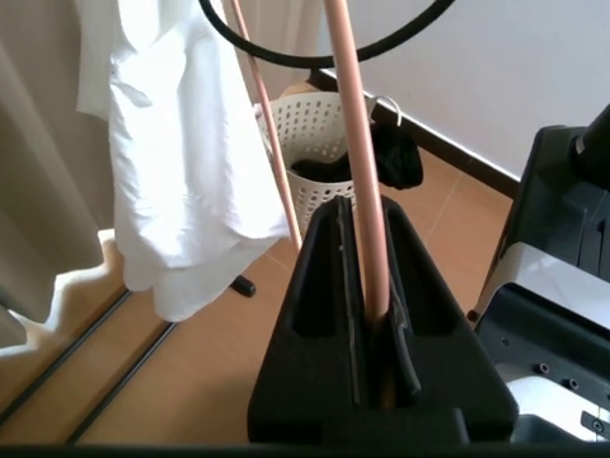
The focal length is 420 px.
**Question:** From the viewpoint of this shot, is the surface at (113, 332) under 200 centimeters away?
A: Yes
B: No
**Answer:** A

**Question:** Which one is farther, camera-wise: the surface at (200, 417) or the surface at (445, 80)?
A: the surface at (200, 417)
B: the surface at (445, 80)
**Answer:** B

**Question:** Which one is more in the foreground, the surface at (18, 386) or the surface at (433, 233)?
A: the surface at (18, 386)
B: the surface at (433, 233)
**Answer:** A

